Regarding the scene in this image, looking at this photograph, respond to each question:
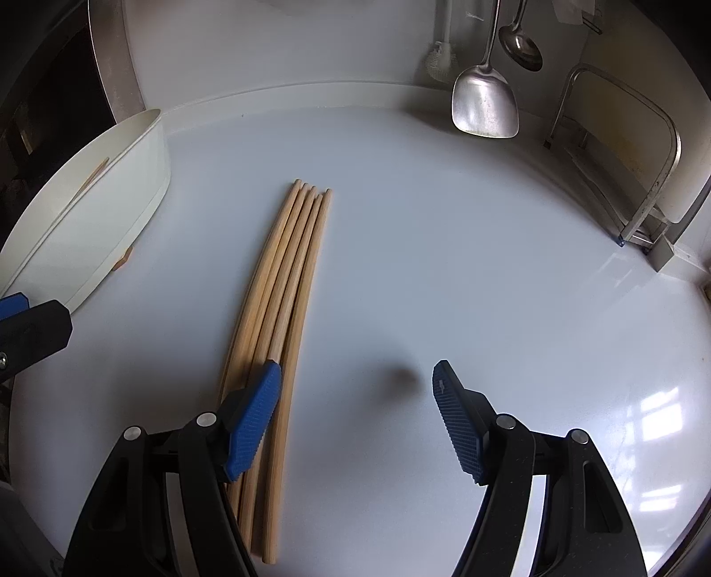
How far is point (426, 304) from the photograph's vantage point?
0.488 ft

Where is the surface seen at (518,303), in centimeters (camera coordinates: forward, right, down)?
(15.0, 10.1, 0.1)

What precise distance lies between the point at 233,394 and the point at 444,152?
282mm

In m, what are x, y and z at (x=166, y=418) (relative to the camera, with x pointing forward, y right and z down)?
(0.110, -0.101, 0.062)

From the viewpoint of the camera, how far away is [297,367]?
0.129 metres

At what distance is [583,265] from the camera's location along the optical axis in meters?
0.170

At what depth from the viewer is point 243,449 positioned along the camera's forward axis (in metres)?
0.071

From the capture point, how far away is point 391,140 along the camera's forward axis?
253mm

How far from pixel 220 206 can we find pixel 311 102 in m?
0.239

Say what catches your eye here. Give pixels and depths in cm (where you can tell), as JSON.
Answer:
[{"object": "white brush", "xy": [440, 58]}, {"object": "metal rack", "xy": [673, 154]}, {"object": "ladle", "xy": [520, 45]}, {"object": "metal spatula", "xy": [485, 107], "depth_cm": 22.9}]

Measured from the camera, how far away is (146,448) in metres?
0.056

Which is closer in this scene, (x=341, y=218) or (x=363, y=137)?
(x=341, y=218)

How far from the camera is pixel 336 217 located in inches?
7.24

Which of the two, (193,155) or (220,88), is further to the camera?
(220,88)

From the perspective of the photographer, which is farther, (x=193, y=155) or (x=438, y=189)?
(x=193, y=155)

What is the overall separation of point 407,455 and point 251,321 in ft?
0.332

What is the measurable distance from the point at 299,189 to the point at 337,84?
0.752 ft

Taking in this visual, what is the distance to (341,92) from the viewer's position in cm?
29.5
